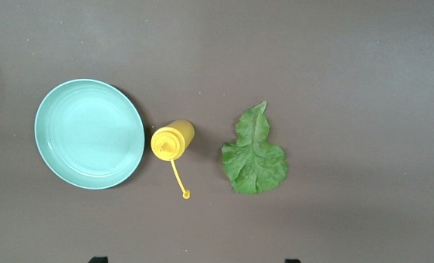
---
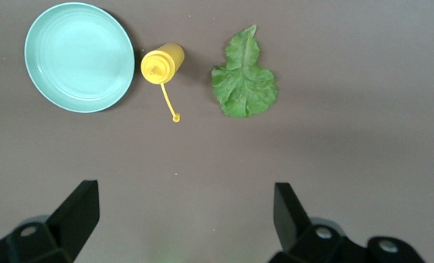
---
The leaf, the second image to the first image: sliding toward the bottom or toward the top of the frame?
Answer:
toward the bottom
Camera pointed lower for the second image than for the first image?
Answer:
yes
